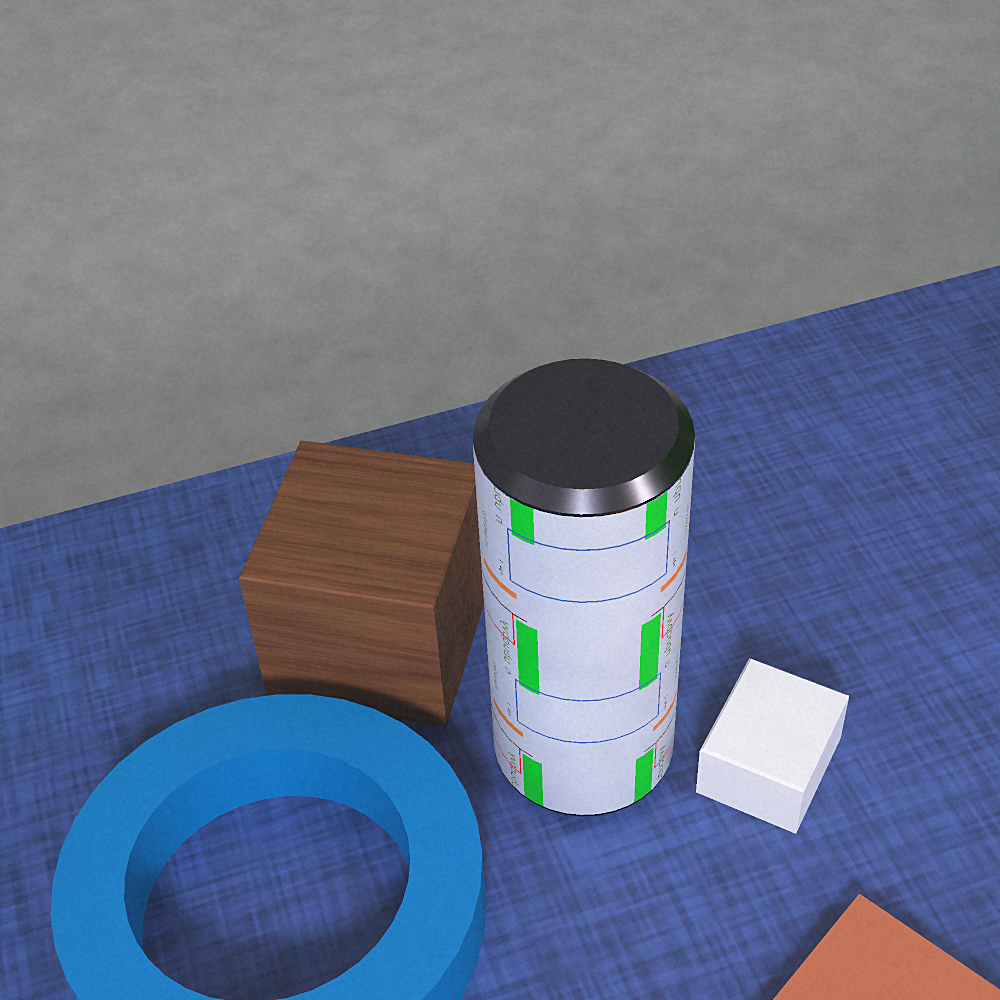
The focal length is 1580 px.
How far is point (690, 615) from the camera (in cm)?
50.5
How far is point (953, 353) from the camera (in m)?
0.59
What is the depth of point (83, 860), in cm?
42.4
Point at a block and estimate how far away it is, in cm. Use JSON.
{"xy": [771, 744], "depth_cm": 44.3}
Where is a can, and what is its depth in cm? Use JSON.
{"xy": [583, 578], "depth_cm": 37.5}
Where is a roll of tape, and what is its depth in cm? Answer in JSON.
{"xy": [254, 769], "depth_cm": 45.2}
